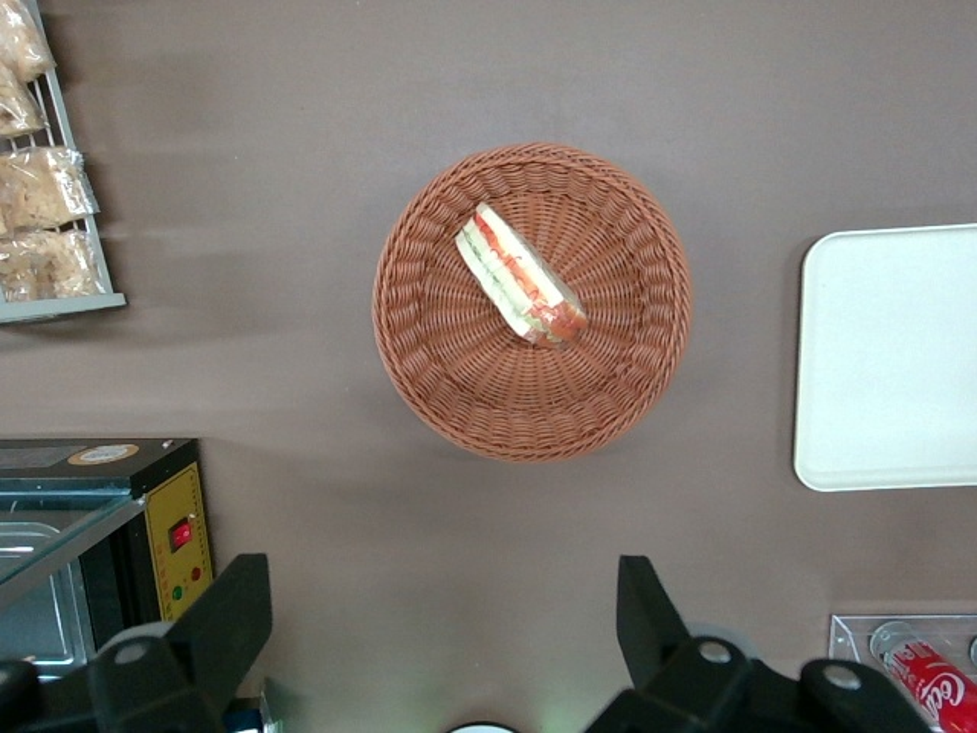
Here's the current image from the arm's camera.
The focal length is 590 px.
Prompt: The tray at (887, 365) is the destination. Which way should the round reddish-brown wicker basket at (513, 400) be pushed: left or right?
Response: right

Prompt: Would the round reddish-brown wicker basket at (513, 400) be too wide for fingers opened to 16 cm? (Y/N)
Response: Y

